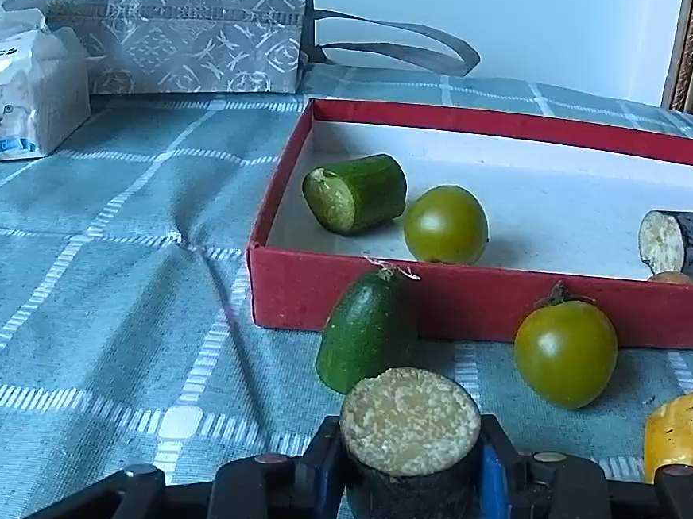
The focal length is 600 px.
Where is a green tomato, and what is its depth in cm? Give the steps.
Pixel: (446, 224)
Opposite edges: (402, 225), (487, 225)
Size in the image = 487 − 402 = 85 px
Actual size ≈ 3.5 cm
Distance = focal length × actual size / size in the image = 600 × 3.5 / 85 = 24.7 cm
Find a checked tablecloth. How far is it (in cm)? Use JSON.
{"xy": [43, 316], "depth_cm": 20.7}
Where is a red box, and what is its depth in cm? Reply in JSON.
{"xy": [654, 323], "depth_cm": 21.8}
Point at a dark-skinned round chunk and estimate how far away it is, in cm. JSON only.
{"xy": [410, 459], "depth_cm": 12.7}
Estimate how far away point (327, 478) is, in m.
0.112
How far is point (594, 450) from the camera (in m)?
0.183
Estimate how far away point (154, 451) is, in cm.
16.2
